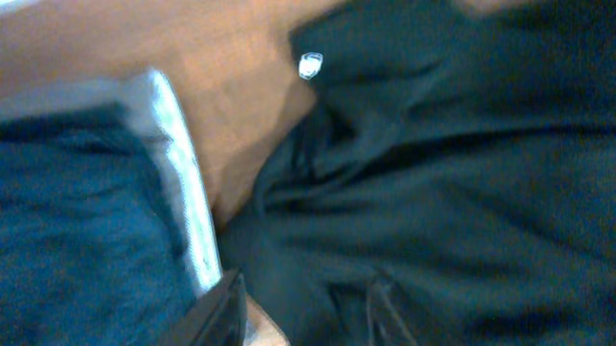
- What is the separation between the fingertips and the black fabric at column 435, row 184 in centimetres? Digits only.
= 23.0
